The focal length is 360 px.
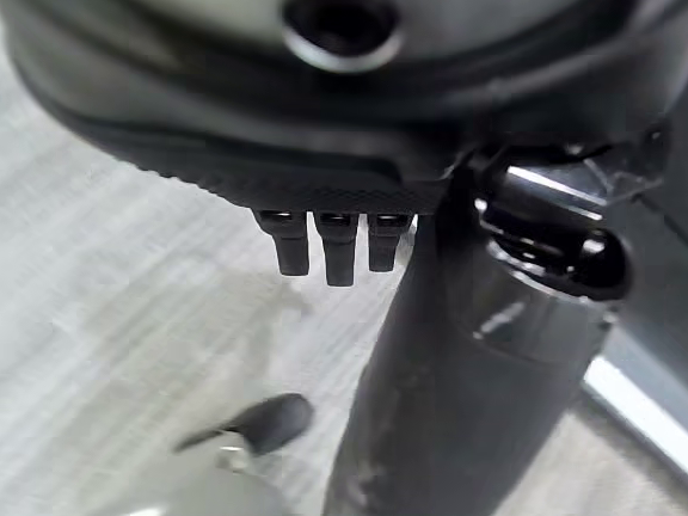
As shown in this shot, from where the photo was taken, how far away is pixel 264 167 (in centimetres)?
6.5

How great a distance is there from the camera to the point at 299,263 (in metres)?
0.177

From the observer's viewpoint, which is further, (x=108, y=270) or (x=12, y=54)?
(x=108, y=270)

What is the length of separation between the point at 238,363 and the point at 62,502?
0.875ft

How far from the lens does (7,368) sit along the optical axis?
1.685ft

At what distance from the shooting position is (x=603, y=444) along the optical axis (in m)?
0.604

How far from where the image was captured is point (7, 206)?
1.852ft

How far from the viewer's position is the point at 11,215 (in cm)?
56.2

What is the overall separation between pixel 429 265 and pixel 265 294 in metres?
0.544

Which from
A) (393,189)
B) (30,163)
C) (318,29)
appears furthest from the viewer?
(30,163)

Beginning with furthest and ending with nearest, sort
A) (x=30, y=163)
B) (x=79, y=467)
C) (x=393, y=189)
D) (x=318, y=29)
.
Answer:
1. (x=30, y=163)
2. (x=79, y=467)
3. (x=393, y=189)
4. (x=318, y=29)

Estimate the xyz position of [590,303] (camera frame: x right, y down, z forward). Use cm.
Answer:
(3.6, 0.7, 5.1)

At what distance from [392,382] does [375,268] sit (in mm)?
117

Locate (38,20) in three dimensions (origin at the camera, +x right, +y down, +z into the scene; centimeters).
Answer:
(-3.7, -2.9, 4.9)

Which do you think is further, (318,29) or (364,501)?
(364,501)

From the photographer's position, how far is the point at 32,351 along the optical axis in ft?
1.715

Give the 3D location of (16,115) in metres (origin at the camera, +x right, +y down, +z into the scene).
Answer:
(-0.487, -0.211, 0.599)

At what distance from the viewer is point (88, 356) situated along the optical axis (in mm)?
530

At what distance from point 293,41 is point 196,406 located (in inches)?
22.67

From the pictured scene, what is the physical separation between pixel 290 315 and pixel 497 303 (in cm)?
54.7

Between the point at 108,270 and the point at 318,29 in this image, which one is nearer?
the point at 318,29

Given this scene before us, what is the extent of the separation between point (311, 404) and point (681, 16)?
0.579 metres

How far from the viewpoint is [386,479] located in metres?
0.069
